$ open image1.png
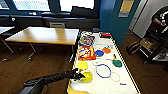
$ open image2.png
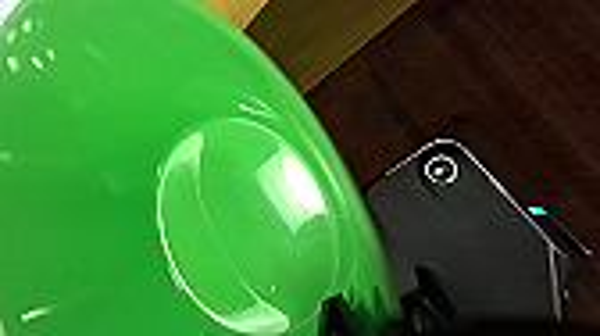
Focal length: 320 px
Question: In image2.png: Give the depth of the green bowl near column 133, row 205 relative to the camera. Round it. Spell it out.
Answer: Seven inches.

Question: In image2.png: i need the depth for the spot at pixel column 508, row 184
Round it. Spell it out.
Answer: Twenty-two inches.

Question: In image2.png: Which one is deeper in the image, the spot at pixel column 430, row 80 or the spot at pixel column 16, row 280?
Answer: The spot at pixel column 430, row 80.

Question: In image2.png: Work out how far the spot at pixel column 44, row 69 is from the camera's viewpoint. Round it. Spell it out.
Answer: Six inches.

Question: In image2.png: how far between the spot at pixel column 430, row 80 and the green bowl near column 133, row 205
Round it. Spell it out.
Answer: Thirty-two inches.

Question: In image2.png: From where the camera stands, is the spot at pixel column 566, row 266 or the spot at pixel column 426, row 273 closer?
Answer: The spot at pixel column 566, row 266.

